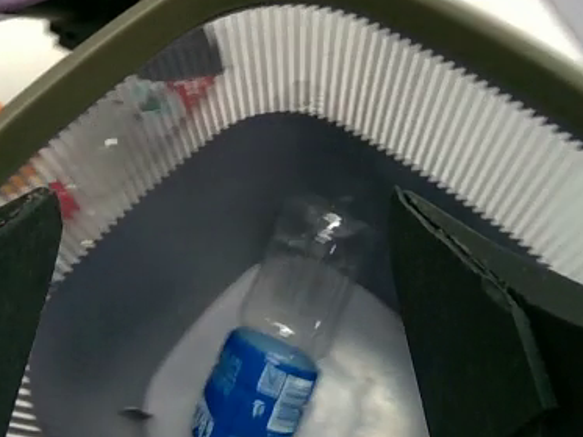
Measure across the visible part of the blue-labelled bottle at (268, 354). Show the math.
True span ≈ 6.7 cm
Endpoints: (228, 337), (318, 377)
Apparent span = √((318 − 228)² + (377 − 337)²) = 98 px
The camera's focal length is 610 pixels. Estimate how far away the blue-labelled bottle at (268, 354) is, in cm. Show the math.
Distance = focal length × true span / apparent span = 610 × 6.7 / 98 = 41.7 cm
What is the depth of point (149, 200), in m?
0.332
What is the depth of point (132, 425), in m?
0.421
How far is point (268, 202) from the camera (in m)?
0.418
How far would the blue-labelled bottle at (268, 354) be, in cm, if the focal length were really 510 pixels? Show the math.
Distance = focal length × true span / apparent span = 510 × 6.7 / 98 = 34.9 cm
